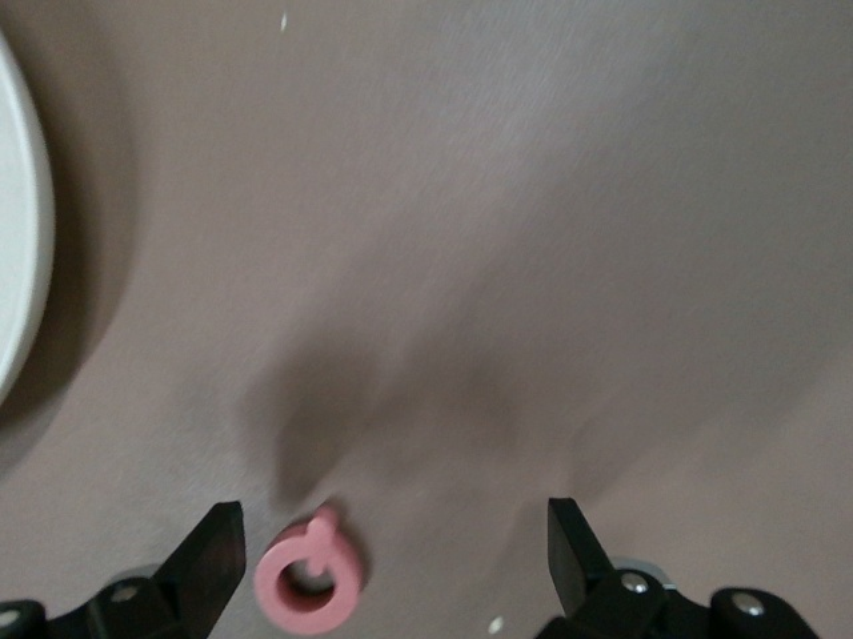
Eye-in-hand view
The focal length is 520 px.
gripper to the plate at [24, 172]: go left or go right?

The plate at [24, 172]? left.

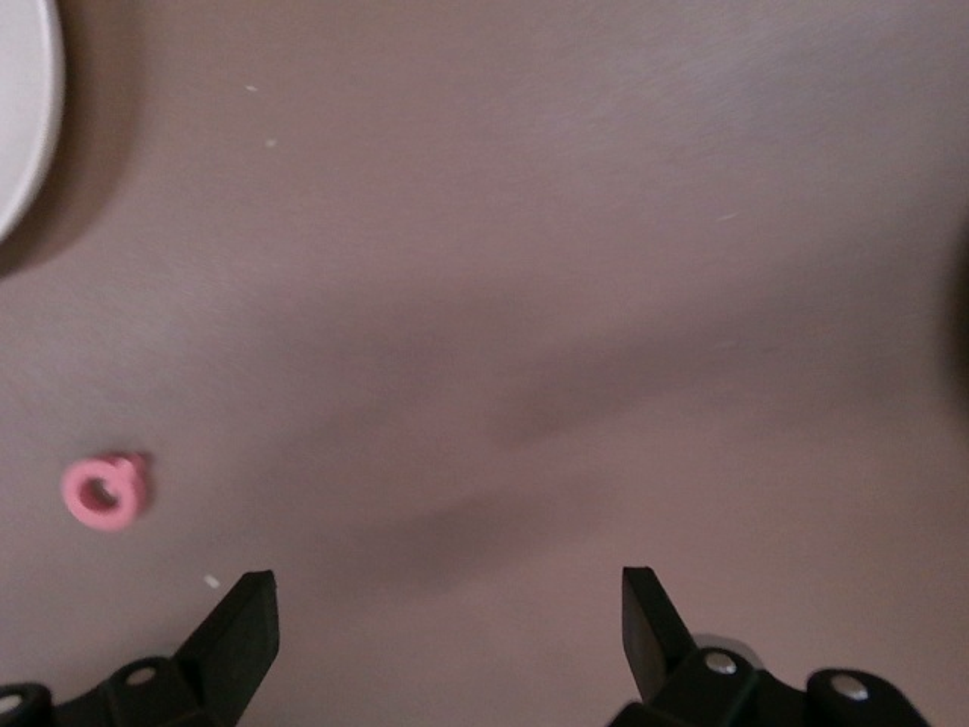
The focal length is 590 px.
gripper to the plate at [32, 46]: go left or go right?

The plate at [32, 46]? left.

